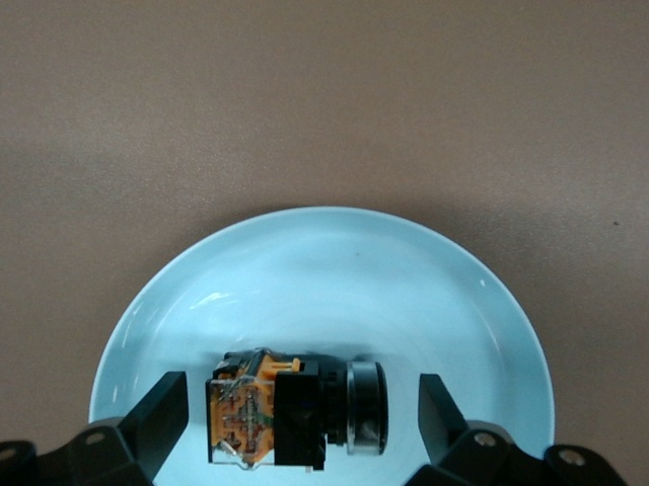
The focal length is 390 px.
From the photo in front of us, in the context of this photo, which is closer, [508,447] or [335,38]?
[508,447]

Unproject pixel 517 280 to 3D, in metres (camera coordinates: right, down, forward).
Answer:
(0.085, 0.015, 0.175)

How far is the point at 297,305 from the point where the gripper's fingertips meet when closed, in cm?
3.8

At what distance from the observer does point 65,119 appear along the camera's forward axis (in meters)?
0.158

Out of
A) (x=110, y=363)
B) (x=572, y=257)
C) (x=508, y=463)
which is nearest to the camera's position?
(x=508, y=463)

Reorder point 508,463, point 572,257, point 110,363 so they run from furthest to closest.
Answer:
point 572,257, point 110,363, point 508,463

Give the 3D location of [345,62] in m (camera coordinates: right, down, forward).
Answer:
(0.007, -0.076, 0.160)

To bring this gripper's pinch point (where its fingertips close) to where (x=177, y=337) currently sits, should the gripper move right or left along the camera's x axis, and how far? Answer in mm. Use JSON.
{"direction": "left", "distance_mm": 52}

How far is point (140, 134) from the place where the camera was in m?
0.160

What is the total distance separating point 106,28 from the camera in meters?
0.155

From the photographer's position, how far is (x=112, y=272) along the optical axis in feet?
0.544

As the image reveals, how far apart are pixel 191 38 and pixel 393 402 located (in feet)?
0.572

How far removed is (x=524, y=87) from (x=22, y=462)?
0.210 metres

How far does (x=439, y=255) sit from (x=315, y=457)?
9.0cm

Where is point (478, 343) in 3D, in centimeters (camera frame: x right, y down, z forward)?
(6.4, 4.1, 16.7)

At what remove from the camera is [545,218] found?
0.564 feet

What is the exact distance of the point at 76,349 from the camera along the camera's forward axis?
16.9cm

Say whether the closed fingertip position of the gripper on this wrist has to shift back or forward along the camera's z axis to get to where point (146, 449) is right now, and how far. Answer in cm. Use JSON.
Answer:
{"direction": "back", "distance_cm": 4.7}

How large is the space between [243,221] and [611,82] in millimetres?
166

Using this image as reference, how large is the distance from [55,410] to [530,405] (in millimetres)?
206

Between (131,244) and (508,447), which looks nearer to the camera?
(508,447)

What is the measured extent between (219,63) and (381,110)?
0.069 meters

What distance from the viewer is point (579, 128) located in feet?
0.552

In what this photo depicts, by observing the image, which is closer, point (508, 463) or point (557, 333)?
point (508, 463)

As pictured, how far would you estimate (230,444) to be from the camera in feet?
0.473

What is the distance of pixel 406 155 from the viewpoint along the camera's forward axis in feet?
0.544

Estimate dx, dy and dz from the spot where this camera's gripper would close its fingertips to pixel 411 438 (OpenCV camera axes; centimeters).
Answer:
(4.7, 2.3, 0.9)
